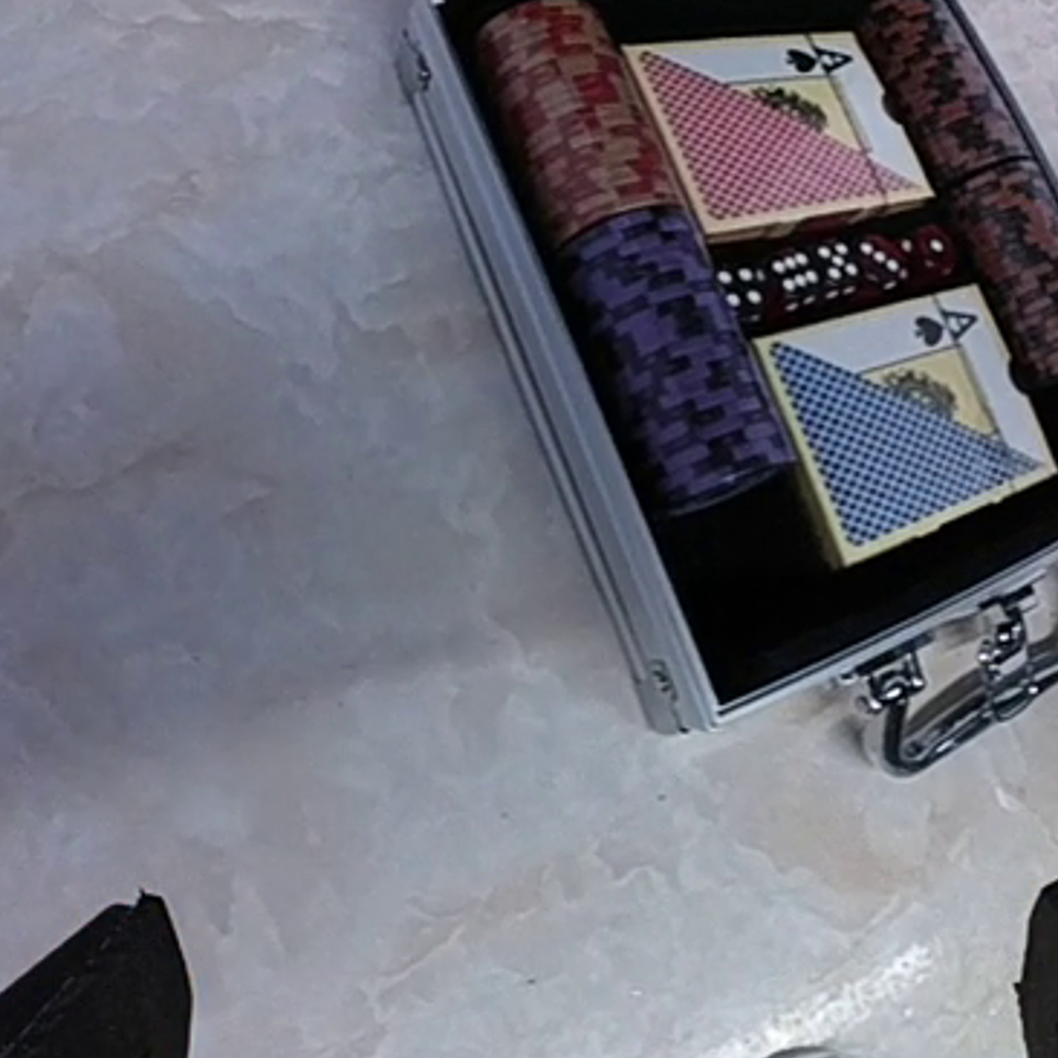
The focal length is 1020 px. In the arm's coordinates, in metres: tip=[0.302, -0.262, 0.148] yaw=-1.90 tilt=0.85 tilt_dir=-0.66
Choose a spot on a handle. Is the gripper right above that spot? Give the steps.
Handle: pixel (1018, 669)
Where the gripper would land: (386, 875)
Offset right in the picture ≈ 0.177 m
Offset up in the picture ≈ 0.049 m
Picture right, in the arm's axes = (cos(yaw), sin(yaw)) = (cos(-1.90), sin(-1.90)) = (-0.323, -0.946)
Picture up, in the arm's axes = (-sin(yaw), cos(yaw)) = (0.946, -0.323)
Move = offset right × picture right + offset up × picture up = 0.177 × (-0.323, -0.946) + 0.049 × (0.946, -0.323) = (-0.011, -0.183) m
Target = tip + move = (0.302, -0.262) + (-0.011, -0.183) = (0.291, -0.445) m
Length of the move = √((-0.011)² + (-0.183)²) = 0.183 m
Lined up (within 0.02 m)? 0.183 ≥ 0.02, so no
